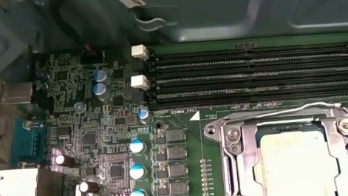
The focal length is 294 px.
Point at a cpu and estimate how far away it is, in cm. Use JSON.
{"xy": [296, 168], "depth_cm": 17.0}
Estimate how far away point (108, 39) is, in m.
0.192
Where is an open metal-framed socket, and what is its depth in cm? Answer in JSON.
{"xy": [231, 154], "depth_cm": 17.5}
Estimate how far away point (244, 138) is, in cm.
17.7
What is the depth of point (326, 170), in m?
0.170
